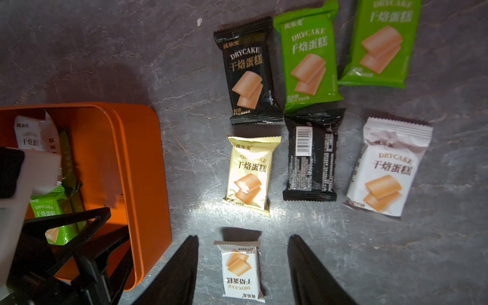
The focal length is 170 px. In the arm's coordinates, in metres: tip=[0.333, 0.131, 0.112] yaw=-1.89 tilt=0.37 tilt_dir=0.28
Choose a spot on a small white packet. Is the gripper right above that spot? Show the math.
Small white packet: pixel (239, 253)
Going straight down, the gripper lands at: (259, 187)
Offset right in the image ≈ -0.022 m
Offset up in the image ≈ -0.078 m
Image right, in the arm's axes = (cos(yaw), sin(yaw)) = (cos(-1.89), sin(-1.89)) = (-0.314, -0.949)
Image up, in the arm's axes = (-sin(yaw), cos(yaw)) = (0.949, -0.314)
Move = offset right × image right + offset up × image up = -0.022 × (-0.314, -0.949) + (-0.078) × (0.949, -0.314) = (-0.067, 0.045) m
Goal = tip + move = (0.333, 0.131) + (-0.067, 0.045) = (0.266, 0.176) m
Distance to move = √((-0.067)² + 0.045²) = 0.081 m
Lined up (within 0.02 m)? 0.081 ≥ 0.02, so no
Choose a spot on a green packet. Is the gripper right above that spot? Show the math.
Green packet: pixel (387, 19)
Going straight down, the gripper lands at: (259, 187)
Offset right in the image ≈ 0.096 m
Offset up in the image ≈ 0.139 m
Image right, in the arm's axes = (cos(yaw), sin(yaw)) = (cos(-1.89), sin(-1.89)) = (-0.314, -0.949)
Image up, in the arm's axes = (-sin(yaw), cos(yaw)) = (0.949, -0.314)
Move = offset right × image right + offset up × image up = 0.096 × (-0.314, -0.949) + 0.139 × (0.949, -0.314) = (0.102, -0.135) m
Goal = tip + move = (0.333, 0.131) + (0.102, -0.135) = (0.435, -0.004) m
Distance to move = √(0.102² + (-0.135)²) = 0.169 m
Lined up (within 0.02 m)? 0.169 ≥ 0.02, so no
